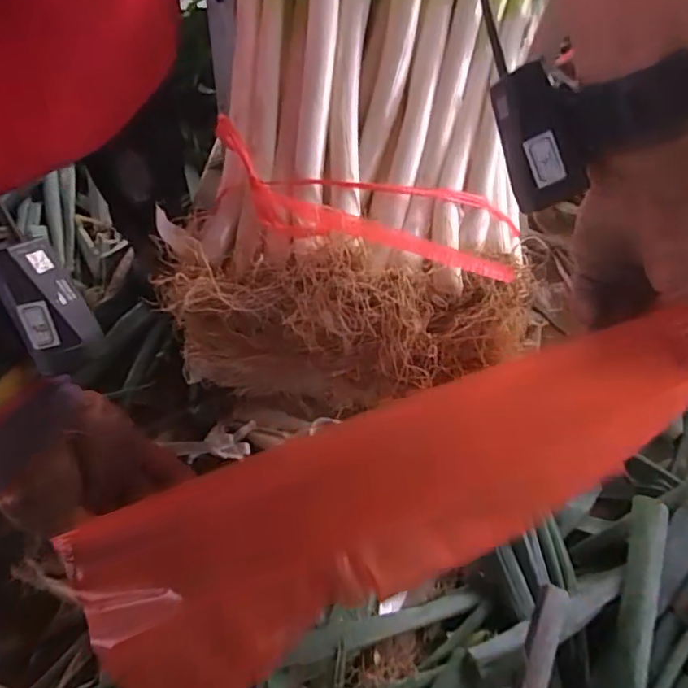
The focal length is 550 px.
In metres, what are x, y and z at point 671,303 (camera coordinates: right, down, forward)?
(0.177, -0.022, 0.298)

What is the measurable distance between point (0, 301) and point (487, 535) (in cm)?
33.0

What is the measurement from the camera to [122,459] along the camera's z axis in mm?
345

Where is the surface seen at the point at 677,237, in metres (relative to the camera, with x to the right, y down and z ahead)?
(0.172, -0.055, 0.285)

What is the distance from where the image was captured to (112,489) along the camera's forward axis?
0.347 meters

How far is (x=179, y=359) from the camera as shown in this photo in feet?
2.238

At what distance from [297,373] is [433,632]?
0.898 ft

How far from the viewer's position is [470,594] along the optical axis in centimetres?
52.5

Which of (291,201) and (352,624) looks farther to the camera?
(352,624)

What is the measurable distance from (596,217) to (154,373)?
528mm

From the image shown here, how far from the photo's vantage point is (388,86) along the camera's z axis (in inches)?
16.46

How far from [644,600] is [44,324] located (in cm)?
53.1

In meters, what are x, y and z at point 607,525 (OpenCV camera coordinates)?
(0.284, 0.196, 0.597)

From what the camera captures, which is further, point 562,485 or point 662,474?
point 662,474

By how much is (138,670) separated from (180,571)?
0.057 metres

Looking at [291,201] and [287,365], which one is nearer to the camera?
[291,201]

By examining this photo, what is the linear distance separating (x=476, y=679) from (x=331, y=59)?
0.509 m

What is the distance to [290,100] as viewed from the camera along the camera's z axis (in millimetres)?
412

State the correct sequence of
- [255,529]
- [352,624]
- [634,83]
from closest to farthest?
[634,83] < [255,529] < [352,624]

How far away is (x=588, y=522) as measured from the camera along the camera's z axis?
0.599 m

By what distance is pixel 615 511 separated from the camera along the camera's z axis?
2.034 ft

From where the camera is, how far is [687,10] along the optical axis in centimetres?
23.0

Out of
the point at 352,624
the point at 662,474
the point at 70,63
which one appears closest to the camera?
the point at 70,63
